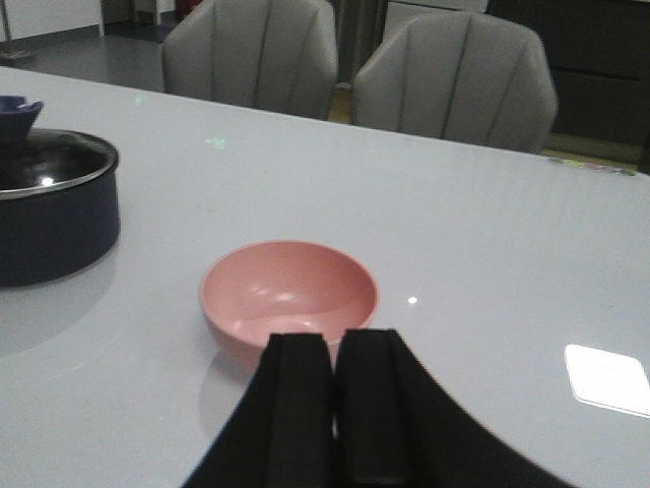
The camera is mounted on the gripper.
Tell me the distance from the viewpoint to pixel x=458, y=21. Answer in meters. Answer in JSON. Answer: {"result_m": 1.258}
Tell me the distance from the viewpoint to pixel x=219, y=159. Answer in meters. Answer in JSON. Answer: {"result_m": 0.736}
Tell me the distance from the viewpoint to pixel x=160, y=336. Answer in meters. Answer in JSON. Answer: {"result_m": 0.405}
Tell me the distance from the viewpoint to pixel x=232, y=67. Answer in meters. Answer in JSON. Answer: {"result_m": 1.379}
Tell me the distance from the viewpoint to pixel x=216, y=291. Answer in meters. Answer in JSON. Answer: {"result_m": 0.398}
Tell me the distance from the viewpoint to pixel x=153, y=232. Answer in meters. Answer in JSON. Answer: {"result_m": 0.540}
